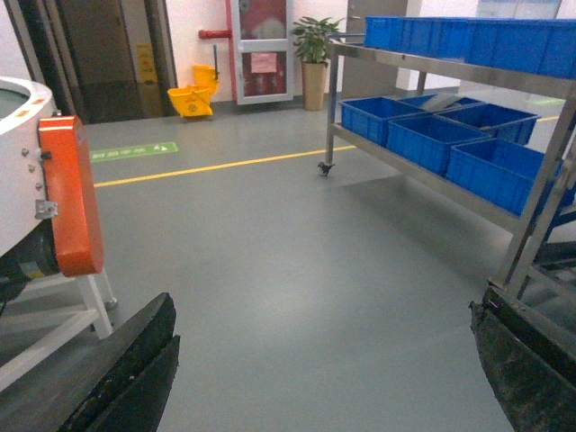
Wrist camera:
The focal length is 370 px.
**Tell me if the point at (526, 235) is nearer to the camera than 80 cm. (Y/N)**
N

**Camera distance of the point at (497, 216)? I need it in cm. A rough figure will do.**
approx. 145 cm

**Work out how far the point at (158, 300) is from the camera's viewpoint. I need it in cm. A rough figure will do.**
approx. 10 cm

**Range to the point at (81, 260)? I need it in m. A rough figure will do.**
approx. 0.97 m

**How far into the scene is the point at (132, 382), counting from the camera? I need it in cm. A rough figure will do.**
approx. 8 cm

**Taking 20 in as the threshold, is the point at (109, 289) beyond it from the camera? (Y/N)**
Y

